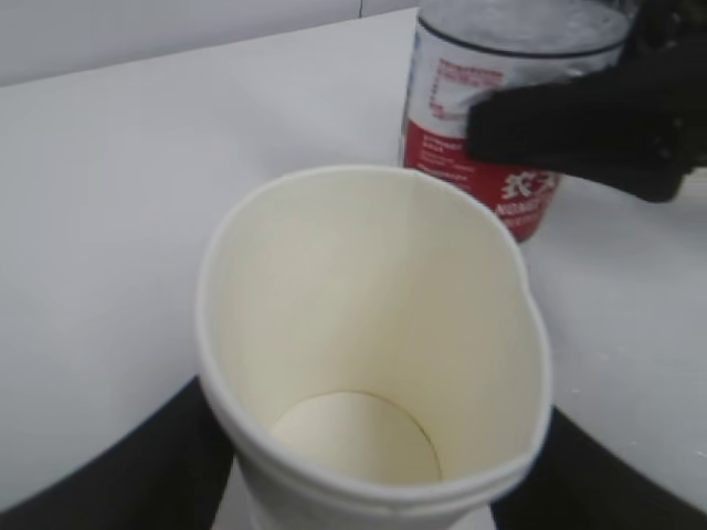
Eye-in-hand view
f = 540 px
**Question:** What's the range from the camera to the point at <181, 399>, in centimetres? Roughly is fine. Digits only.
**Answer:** 10

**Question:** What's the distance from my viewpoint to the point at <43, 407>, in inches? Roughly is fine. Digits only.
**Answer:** 8

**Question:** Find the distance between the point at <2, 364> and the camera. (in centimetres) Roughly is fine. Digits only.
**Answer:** 20

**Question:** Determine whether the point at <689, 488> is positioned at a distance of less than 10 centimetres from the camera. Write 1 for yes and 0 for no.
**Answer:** 0

